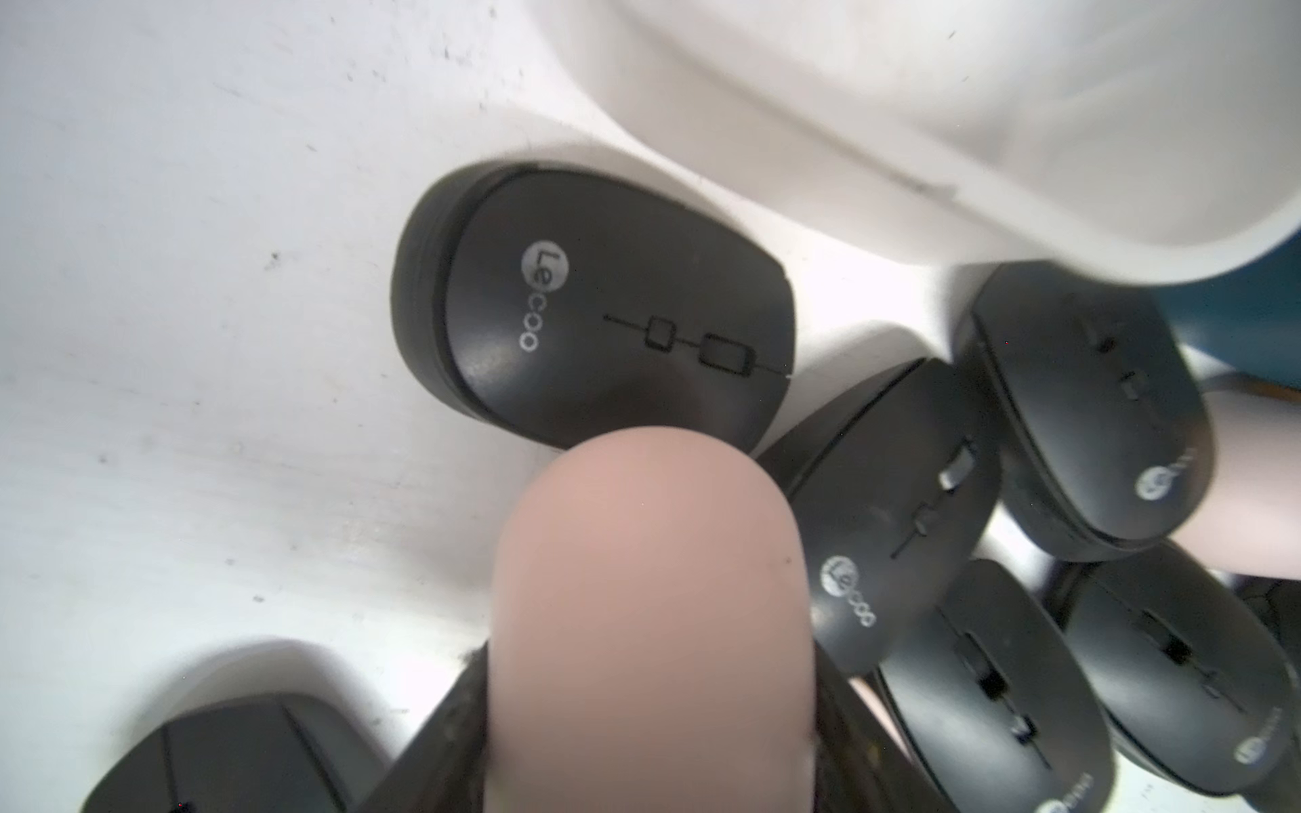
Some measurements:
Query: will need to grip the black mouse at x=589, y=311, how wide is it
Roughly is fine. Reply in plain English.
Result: The width of the black mouse at x=589, y=311 is 5 cm.
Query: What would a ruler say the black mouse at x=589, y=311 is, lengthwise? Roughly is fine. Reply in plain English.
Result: Taking its longest dimension, the black mouse at x=589, y=311 measures about 9 cm.
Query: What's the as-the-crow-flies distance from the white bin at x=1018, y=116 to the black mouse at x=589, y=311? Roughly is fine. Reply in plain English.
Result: A straight line from the white bin at x=1018, y=116 to the black mouse at x=589, y=311 would be 14 cm long.
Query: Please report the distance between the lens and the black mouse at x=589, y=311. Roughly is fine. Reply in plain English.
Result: Seen from the camera, the black mouse at x=589, y=311 lies at a depth of 9 cm.
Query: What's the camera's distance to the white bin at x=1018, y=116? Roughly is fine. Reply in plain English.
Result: Looking through the camera, the white bin at x=1018, y=116 is about 13 cm away.
